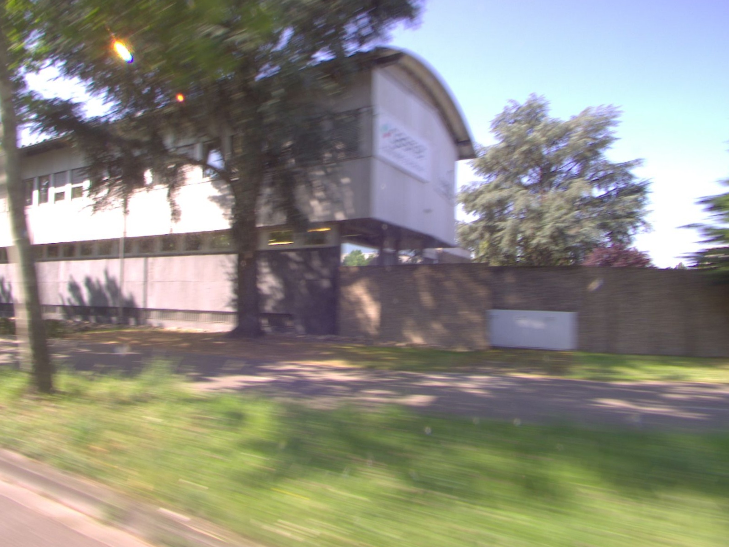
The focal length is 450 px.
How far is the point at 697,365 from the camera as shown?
10618 mm

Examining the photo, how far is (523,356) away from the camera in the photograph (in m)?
12.2

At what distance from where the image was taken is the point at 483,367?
32.5 feet

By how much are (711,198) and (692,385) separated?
6.23 m

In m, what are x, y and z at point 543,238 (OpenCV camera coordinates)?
(13.31, -2.47, 34.10)

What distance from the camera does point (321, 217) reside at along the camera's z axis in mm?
15036

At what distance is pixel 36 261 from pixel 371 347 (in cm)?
946

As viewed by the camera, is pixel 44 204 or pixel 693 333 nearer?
pixel 693 333

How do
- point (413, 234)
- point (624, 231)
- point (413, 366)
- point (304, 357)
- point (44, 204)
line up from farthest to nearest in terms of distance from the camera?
point (624, 231) → point (44, 204) → point (413, 234) → point (304, 357) → point (413, 366)

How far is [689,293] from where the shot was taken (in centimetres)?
1286

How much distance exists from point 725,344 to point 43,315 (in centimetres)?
1545

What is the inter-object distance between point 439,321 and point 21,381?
33.5ft

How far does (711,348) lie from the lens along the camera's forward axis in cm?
1255

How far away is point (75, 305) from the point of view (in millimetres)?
22140

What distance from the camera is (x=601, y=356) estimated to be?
39.2ft

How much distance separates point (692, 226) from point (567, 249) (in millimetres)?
29683

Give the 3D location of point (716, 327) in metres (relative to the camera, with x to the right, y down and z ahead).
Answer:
(9.58, 1.43, 12.62)

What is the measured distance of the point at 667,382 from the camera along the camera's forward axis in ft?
26.8

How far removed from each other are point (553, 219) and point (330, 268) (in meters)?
24.0

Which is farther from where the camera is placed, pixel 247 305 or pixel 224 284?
pixel 224 284

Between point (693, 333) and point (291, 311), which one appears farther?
point (291, 311)

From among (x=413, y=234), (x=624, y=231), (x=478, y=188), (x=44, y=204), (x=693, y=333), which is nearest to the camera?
(x=693, y=333)

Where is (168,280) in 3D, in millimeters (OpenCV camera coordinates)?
(-8409, 297, 19084)
